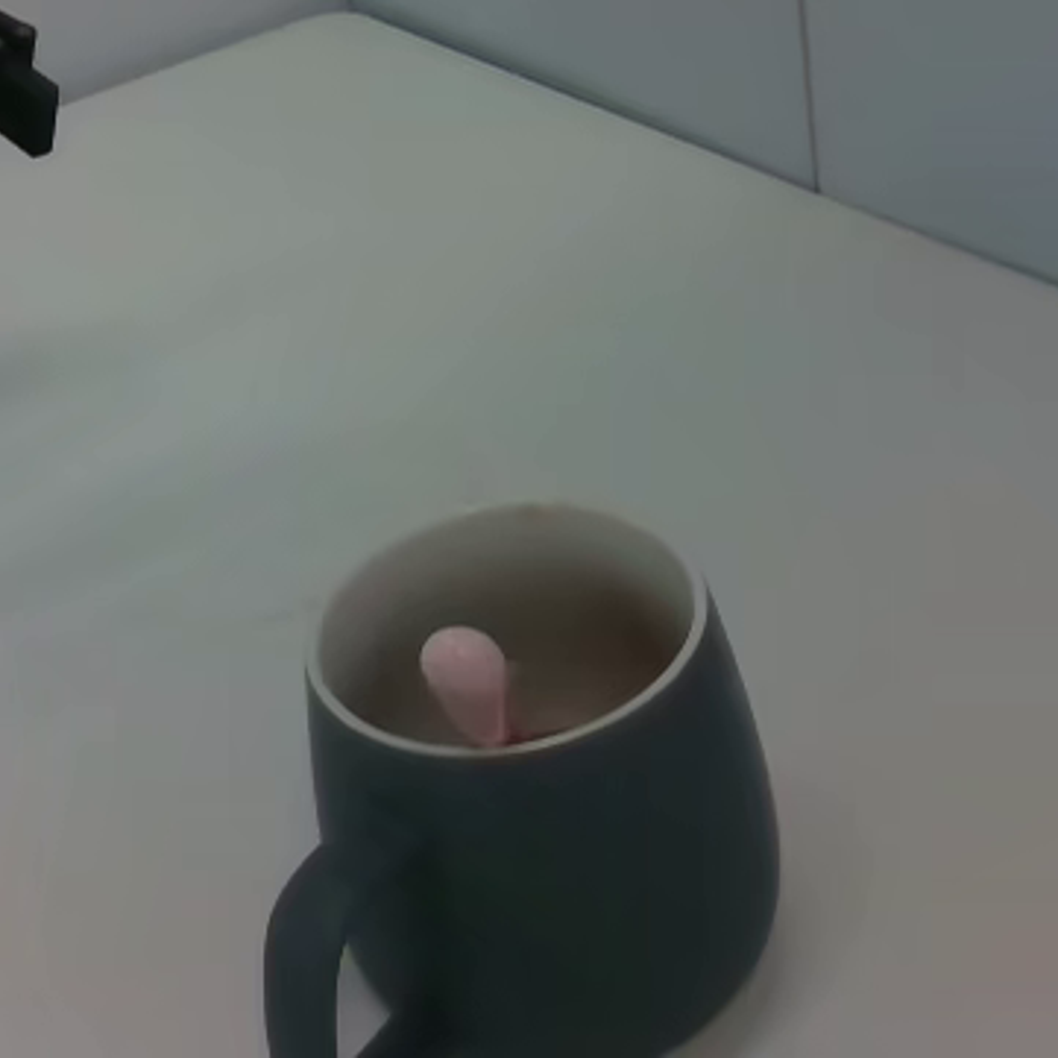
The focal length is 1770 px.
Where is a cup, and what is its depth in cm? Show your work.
Position in the image: (561, 895)
Opposite edges: (315, 782), (766, 782)
Size in the image = 766 - 315 = 451 px
Physical size ≈ 8.9 cm
Distance = focal length * physical size / size in the image = 1770 * 8.9 / 451 = 34.9 cm
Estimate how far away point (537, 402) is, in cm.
57.7
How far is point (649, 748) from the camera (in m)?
0.316
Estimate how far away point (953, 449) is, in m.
0.512
